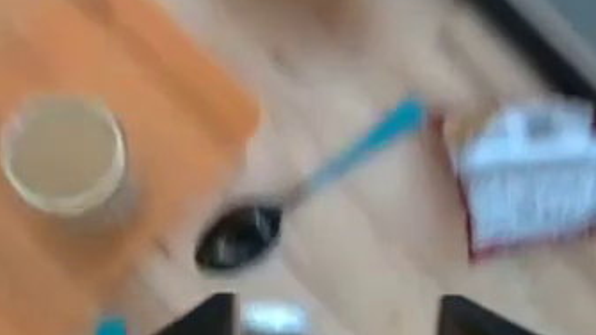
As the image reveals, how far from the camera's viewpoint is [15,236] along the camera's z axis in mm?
375

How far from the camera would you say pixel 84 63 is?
410 mm

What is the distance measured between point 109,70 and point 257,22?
11.3 cm

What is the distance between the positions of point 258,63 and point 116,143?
0.555ft

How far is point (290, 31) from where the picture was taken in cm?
44.3

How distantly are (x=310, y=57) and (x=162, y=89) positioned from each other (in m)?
0.111

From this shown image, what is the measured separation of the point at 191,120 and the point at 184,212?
0.218 feet

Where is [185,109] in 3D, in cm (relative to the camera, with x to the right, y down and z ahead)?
(-8.0, -4.0, 41.5)

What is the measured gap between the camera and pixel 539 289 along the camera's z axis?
42.9 cm

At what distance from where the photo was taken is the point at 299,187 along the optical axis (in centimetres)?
41.6

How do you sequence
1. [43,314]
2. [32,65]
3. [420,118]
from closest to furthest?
[43,314]
[32,65]
[420,118]

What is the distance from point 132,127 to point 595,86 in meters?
0.350

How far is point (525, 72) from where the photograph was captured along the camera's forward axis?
18.42 inches

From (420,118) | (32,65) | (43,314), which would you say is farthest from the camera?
(420,118)

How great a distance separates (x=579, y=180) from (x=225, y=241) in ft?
0.790

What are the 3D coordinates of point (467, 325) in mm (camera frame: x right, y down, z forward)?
(26, 25, 90)

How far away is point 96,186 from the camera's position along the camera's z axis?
11.15 inches

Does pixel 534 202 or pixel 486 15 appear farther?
pixel 486 15

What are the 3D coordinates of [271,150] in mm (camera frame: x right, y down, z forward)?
(-20, -11, 419)

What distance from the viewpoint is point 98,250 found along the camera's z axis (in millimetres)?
382

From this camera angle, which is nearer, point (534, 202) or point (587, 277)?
point (534, 202)

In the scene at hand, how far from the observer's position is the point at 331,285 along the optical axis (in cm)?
40.3

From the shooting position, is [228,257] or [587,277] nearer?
[228,257]
